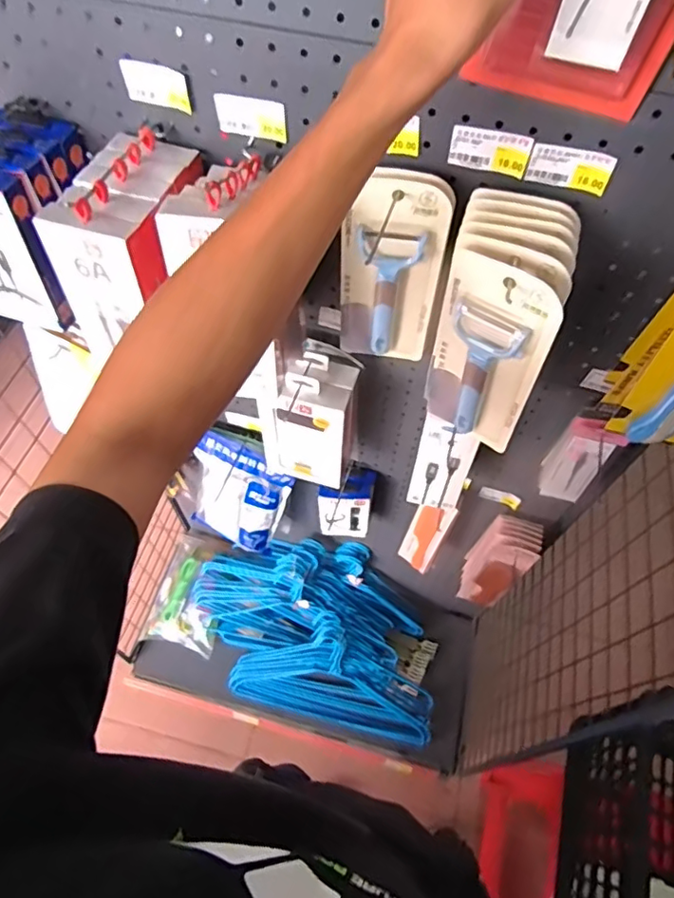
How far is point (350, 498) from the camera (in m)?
0.91
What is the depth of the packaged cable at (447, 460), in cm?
68.8
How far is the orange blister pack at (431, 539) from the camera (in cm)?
91.8
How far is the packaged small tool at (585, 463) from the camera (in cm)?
65.0
